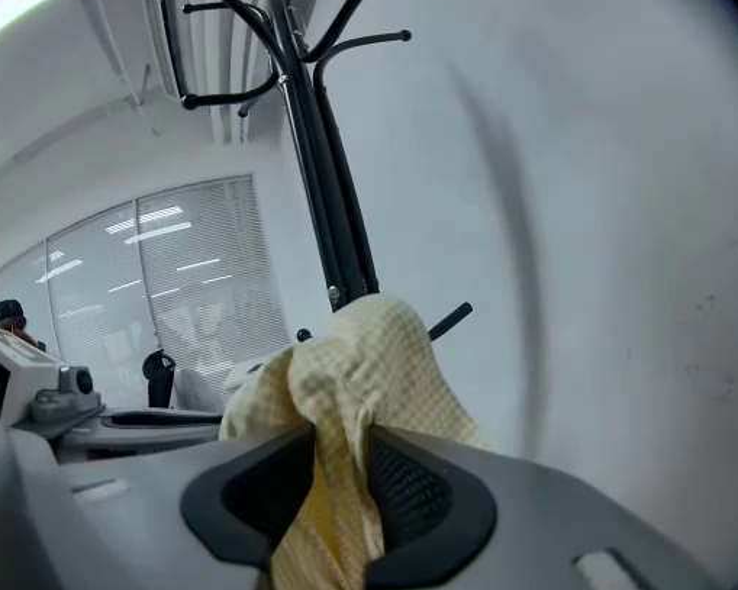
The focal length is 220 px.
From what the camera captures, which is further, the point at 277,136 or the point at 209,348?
the point at 277,136

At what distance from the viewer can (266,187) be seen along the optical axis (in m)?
1.939

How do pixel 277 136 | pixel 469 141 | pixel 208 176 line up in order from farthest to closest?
1. pixel 277 136
2. pixel 208 176
3. pixel 469 141

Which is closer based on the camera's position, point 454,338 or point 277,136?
point 454,338

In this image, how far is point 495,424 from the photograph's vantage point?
488 mm

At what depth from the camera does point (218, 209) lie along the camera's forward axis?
1.724m

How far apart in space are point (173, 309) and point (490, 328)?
2213 millimetres

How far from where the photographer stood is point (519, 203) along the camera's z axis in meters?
0.365

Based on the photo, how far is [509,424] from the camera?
0.447 meters

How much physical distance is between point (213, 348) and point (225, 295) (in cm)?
48.9

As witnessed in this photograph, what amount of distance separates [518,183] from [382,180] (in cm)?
45.7

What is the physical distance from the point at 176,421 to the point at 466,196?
0.601 m

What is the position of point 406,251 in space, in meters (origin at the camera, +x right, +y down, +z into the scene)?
(0.120, -0.138, 0.689)

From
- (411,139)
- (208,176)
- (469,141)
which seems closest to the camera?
(469,141)

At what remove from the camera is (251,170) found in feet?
6.182

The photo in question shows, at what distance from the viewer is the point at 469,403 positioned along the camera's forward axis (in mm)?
565

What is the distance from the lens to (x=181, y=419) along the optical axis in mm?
116

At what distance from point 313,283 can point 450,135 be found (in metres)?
1.559

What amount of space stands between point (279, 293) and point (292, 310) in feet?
0.663

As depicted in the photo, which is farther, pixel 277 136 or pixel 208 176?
pixel 277 136

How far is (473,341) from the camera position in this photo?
1.740 ft

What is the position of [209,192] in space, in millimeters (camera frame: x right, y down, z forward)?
(-1493, -1031, 1695)

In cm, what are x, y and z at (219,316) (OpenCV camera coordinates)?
(-130.1, 16.9, 164.1)
